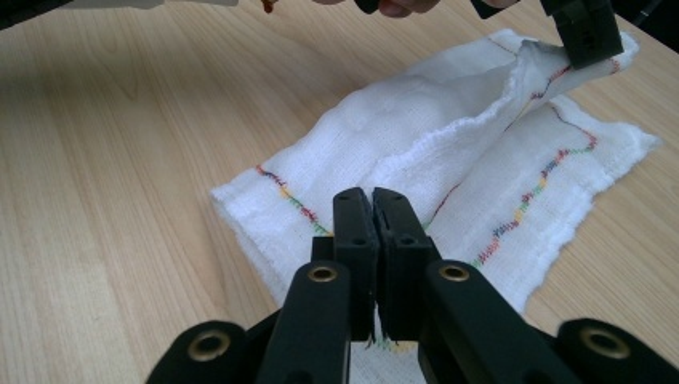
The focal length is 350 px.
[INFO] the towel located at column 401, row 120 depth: 0.202 m.
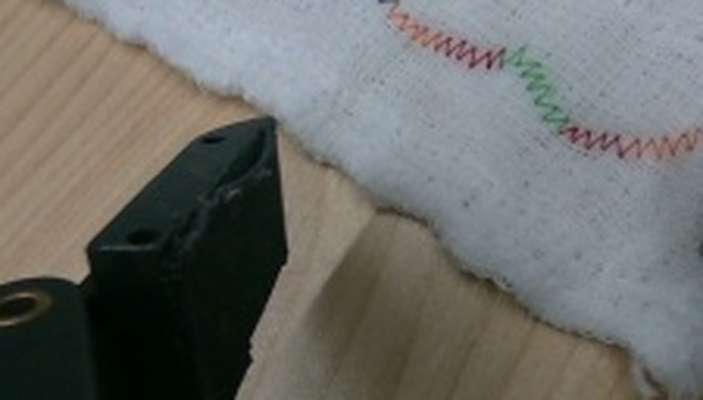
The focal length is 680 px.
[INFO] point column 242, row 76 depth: 0.130 m.
